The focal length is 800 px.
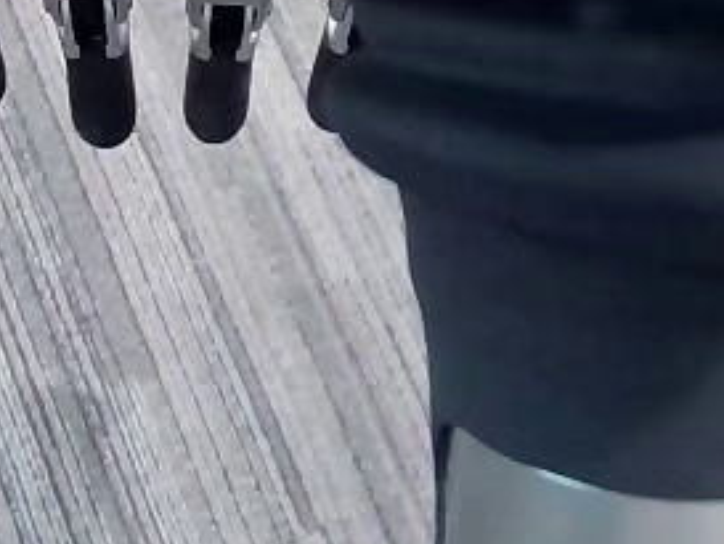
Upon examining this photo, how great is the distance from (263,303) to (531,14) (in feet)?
1.258

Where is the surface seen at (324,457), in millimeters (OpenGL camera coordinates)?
(-21, -96, -421)

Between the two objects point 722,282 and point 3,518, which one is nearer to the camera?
point 722,282

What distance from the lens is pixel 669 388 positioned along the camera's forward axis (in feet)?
0.212

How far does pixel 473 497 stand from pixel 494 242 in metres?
0.028

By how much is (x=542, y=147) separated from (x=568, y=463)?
1.11 inches

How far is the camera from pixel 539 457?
0.071m

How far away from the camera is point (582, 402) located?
67mm

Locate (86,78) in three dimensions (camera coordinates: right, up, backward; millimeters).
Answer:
(-60, 42, -166)

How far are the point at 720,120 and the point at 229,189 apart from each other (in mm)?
399

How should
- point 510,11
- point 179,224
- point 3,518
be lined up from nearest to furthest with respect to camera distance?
point 510,11 < point 3,518 < point 179,224

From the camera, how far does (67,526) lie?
35.7 cm

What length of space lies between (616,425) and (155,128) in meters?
0.396

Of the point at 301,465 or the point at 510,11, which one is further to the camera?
the point at 301,465

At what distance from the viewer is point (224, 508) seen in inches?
15.40

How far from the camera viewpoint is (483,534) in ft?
0.260

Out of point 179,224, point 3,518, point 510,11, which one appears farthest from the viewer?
point 179,224

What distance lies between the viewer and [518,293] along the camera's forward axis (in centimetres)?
6.4

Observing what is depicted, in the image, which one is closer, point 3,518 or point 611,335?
point 611,335

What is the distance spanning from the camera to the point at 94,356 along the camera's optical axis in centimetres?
38.2

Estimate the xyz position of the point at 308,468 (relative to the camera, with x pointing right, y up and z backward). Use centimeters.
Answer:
(-2.8, -10.0, -41.6)

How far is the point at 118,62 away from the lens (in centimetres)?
16.4

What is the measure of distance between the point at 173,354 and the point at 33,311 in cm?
7.3
